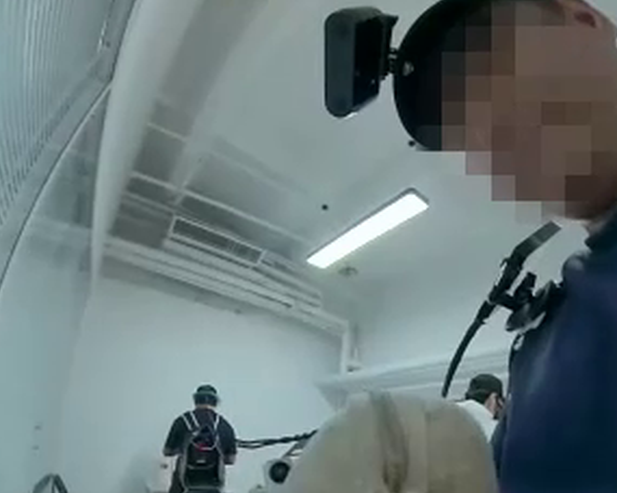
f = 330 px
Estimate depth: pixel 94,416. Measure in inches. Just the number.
90.1

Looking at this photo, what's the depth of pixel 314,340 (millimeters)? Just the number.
4029

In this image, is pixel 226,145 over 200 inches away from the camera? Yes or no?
No.

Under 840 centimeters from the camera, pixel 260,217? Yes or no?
Yes.

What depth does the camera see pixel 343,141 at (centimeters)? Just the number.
263.3

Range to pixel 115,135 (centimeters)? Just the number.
164.1

